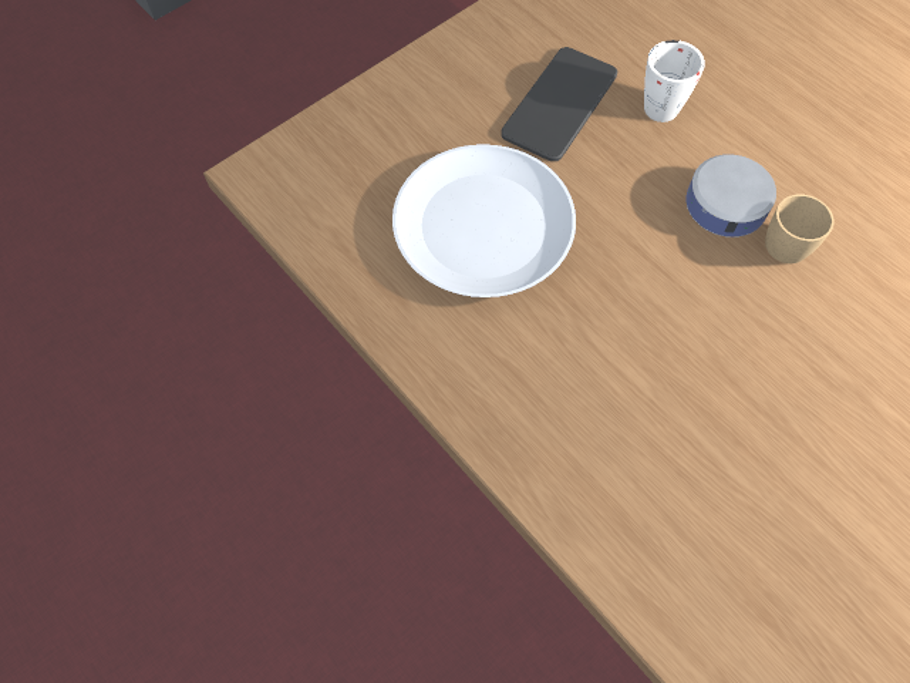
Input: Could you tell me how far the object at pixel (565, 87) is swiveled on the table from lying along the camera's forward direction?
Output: 32 degrees.
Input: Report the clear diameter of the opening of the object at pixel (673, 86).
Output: 0.052 meters.
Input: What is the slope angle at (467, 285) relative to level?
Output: 26 degrees.
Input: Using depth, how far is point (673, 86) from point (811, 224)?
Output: 0.200 meters.
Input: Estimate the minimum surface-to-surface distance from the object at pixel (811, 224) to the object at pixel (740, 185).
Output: 0.006 meters.
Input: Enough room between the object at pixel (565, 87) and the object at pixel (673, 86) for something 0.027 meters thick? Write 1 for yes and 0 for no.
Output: 1
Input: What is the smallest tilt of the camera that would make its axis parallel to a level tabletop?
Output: 64 degrees.
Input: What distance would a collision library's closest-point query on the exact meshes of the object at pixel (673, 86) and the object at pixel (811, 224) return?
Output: 0.156 meters.
